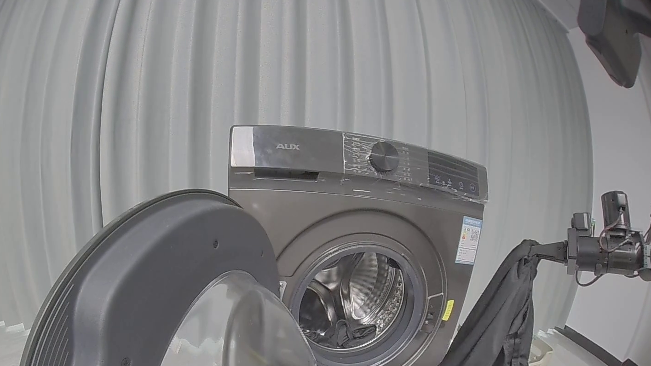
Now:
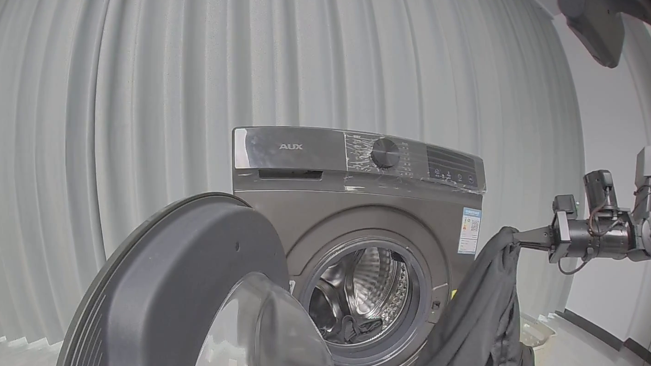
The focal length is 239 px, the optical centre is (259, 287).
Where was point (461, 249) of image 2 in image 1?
[459, 259]
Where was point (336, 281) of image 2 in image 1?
[332, 284]
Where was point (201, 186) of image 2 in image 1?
[200, 182]
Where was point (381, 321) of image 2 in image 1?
[375, 327]
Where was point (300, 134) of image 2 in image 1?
[298, 134]
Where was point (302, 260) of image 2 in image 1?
[294, 261]
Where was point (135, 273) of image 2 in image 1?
[103, 265]
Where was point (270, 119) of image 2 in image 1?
[275, 119]
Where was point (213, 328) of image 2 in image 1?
[184, 323]
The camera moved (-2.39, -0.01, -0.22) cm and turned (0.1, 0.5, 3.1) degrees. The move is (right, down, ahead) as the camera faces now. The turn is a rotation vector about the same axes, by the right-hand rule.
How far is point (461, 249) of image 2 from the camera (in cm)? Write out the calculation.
Same point in image 1: (459, 259)
Lens distortion: too large to triangulate
Depth by eye ~ 47.2 cm
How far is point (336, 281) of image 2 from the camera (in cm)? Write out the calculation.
Same point in image 1: (332, 284)
Lens distortion: small
With the camera's turn undone = (332, 284) rotated by (-0.1, -0.5, -3.1) degrees = (329, 281)
Parallax in x = 329 - 336 = -7 px, too small to triangulate
Depth by eye ~ 81.9 cm
